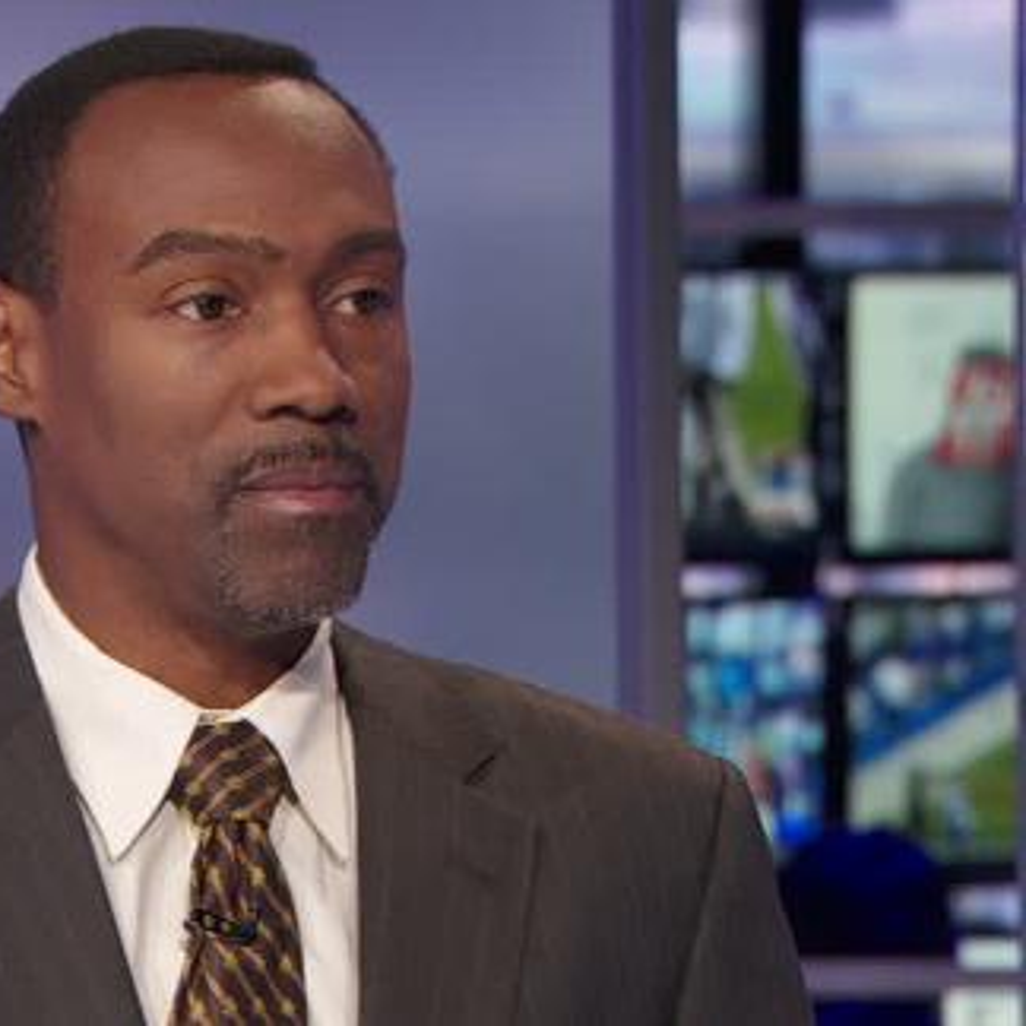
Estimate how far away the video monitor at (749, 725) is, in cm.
939.1
